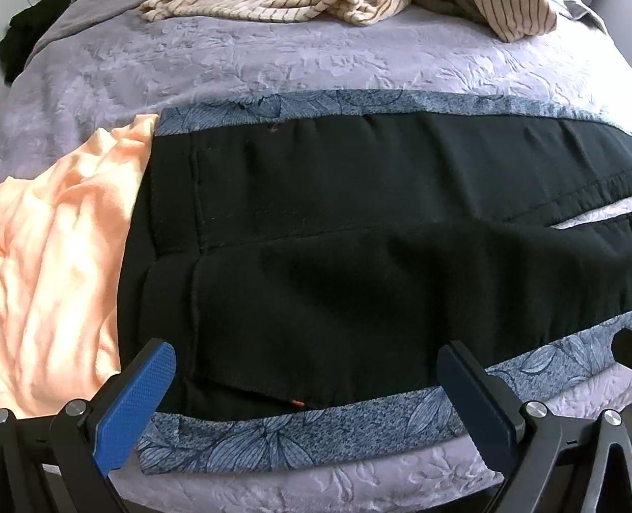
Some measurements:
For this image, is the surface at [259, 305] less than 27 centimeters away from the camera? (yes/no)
yes

